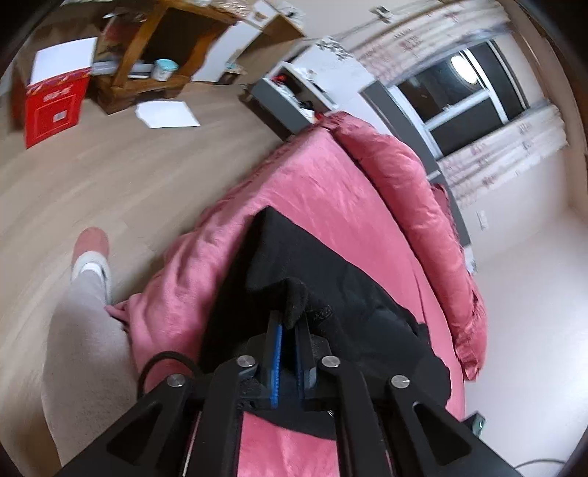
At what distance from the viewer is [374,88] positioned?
1311mm

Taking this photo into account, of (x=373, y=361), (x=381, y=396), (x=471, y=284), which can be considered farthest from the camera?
(x=471, y=284)

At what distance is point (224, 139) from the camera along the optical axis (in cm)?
104.0

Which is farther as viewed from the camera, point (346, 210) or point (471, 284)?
point (471, 284)

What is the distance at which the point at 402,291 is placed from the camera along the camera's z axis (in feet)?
1.613

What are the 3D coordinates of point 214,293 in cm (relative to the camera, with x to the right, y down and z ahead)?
(-6.3, 3.1, 18.2)

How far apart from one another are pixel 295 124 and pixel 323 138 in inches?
36.26

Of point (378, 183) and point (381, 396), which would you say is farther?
point (378, 183)

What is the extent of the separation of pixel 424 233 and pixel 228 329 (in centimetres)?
82.1

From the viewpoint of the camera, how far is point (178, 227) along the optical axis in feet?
2.224

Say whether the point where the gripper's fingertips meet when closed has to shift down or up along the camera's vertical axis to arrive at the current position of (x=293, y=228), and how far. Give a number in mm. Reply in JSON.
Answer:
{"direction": "up", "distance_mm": 65}

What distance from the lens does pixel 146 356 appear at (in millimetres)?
126

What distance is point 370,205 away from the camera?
59.1cm

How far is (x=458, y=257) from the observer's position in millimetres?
826

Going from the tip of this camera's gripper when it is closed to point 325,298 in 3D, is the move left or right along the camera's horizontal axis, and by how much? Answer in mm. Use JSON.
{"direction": "right", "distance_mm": 35}

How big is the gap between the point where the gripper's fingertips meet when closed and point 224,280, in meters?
0.075

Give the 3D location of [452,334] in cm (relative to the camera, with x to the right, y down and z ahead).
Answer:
(87.8, 42.2, 93.3)

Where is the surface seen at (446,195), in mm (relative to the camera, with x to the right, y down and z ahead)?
(1408, -552, 1610)

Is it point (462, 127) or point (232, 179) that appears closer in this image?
point (232, 179)

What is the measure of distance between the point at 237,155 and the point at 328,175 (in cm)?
75.9

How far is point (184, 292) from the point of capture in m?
0.168

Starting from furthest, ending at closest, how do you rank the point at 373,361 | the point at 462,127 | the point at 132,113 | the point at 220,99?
the point at 462,127 > the point at 220,99 > the point at 132,113 > the point at 373,361

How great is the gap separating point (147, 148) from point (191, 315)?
33.28 inches

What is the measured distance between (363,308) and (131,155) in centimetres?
87.5

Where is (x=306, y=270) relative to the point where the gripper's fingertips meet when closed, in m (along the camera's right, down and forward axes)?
(0.017, -0.021, 0.088)

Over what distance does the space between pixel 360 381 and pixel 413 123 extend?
2.235 metres

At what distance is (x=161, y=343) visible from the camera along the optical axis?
13.4 centimetres
